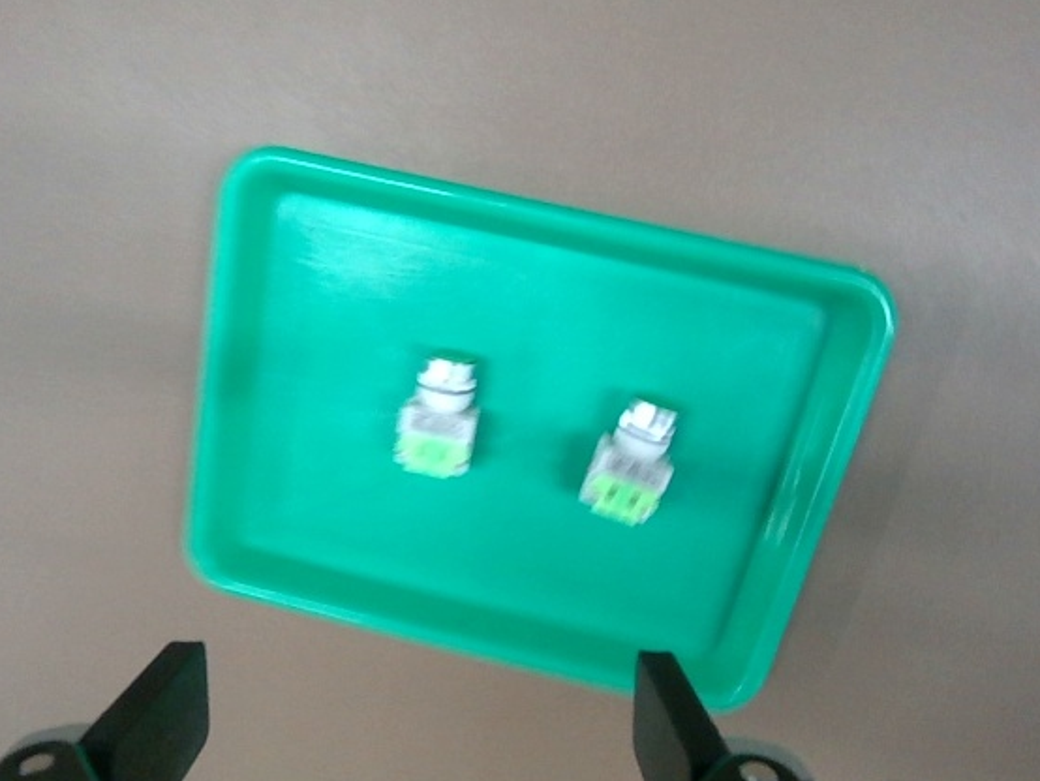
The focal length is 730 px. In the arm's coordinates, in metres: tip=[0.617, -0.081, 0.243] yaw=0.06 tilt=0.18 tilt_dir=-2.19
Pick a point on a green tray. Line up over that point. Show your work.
Green tray: pixel (355, 269)
Spot straight below the gripper: (498, 428)
Gap right in the image ≈ -0.076 m
Gap up in the image ≈ 0.089 m
Image right, in the arm's axes = (cos(yaw), sin(yaw)) = (cos(0.06), sin(0.06)) = (0.998, 0.060)
Image up, in the arm's axes = (-sin(yaw), cos(yaw)) = (-0.060, 0.998)
Move = gap right × image right + gap up × image up = -0.076 × (0.998, 0.060) + 0.089 × (-0.060, 0.998) = (-0.081, 0.084) m
Goal = tip + move = (0.617, -0.081) + (-0.081, 0.084) = (0.536, 0.003) m
Length of the move = √((-0.081)² + 0.084²) = 0.117 m
Already lined up (within 0.02 m)? 0.117 ≥ 0.02, so no
